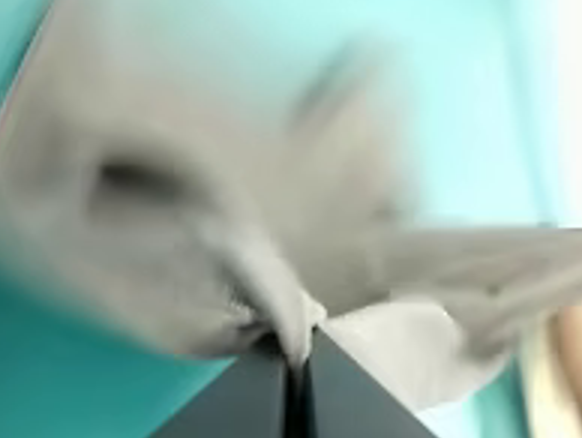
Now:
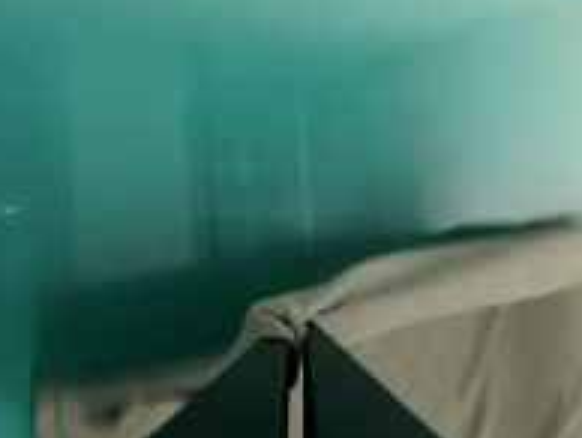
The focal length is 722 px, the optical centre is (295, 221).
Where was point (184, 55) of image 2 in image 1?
out of view
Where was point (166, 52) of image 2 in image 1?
out of view
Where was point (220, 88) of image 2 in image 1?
out of view
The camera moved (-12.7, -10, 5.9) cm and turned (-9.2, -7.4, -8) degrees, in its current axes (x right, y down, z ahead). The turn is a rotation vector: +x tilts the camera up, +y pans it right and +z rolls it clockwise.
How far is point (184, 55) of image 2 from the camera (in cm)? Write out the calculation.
In image 1: out of view, so can't triangulate
Depth ≈ 45.2 cm
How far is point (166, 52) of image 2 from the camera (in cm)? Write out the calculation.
In image 1: out of view, so can't triangulate
Depth ≈ 44.4 cm
